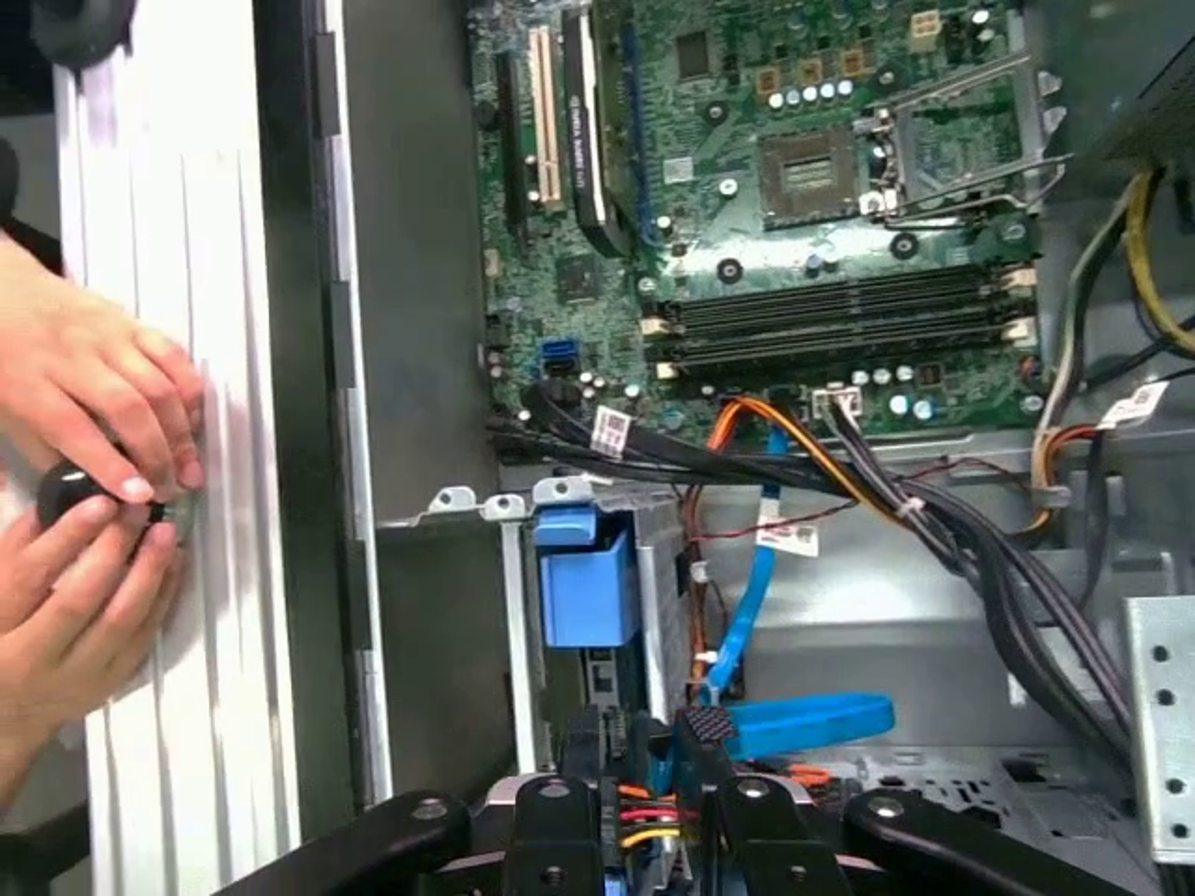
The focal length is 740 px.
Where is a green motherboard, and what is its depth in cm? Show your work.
Position in the image: (732, 206)
Edges: (483, 221), (1030, 214)
Span in pixels = sqrt((1030 - 483)**2 + (221 - 214)**2) = 547 px
Real span ~ 24.6 cm
Distance = focal length * real span / span in pixels = 740 * 24.6 / 547 = 33.3 cm
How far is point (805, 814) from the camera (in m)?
0.11
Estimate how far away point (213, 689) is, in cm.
42.9
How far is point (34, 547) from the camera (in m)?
0.37
